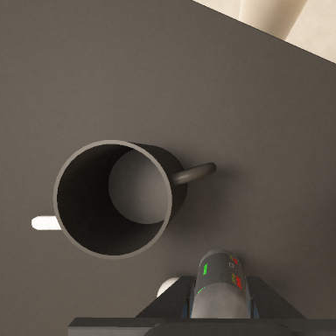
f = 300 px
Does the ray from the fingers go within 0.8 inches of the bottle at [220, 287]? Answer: No
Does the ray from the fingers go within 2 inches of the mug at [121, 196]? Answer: No
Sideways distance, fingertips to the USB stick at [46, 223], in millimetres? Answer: Roughly 194 millimetres left.
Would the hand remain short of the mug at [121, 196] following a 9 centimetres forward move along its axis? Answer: Yes
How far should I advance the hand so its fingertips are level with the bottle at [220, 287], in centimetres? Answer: 10.1 centimetres along the approach axis.
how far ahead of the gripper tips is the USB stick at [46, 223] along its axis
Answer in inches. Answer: About 7.6 inches.
